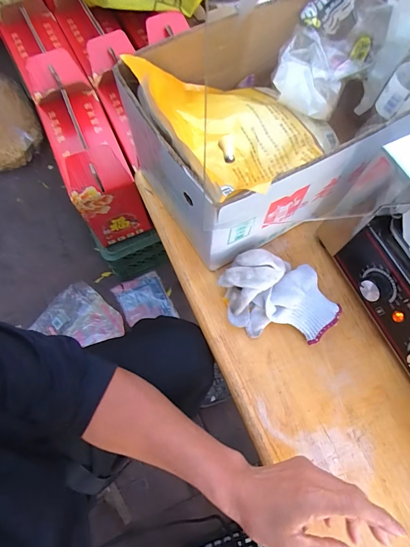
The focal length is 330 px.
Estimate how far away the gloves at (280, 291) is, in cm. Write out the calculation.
Endpoints: (226, 308), (341, 308)
Physical size ≈ 16.3 cm
Size in the image = 341 - 226 = 115 px
Distance = focal length × physical size / size in the image = 330 × 16.3 / 115 = 46.8 cm
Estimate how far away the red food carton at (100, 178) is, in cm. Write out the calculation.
Endpoints: (59, 91), (119, 241)
Physical size ≈ 39.8 cm
Size in the image = √((119 - 59)² + (241 - 91)²) = 162 px
Distance = focal length × physical size / size in the image = 330 × 39.8 / 162 = 81.1 cm
